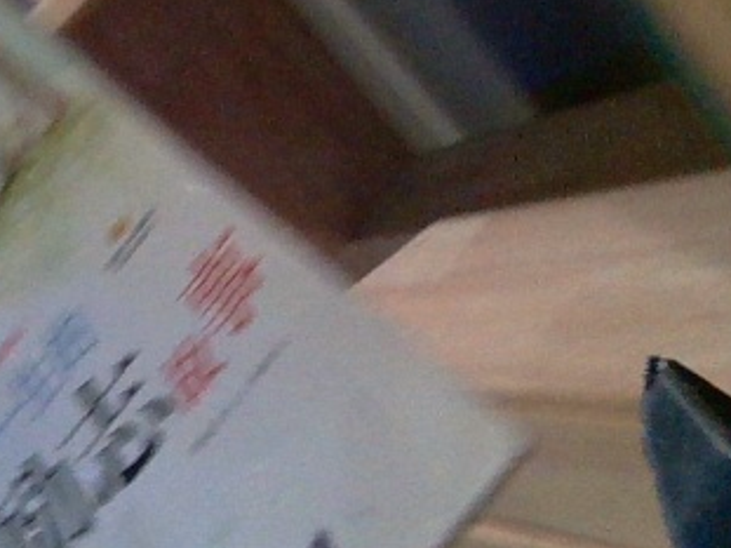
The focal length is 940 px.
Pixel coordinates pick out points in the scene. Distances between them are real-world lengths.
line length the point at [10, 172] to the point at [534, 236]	52.2 centimeters
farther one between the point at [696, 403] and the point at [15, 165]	the point at [15, 165]
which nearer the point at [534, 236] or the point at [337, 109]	the point at [534, 236]
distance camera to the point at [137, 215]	18.0 centimeters
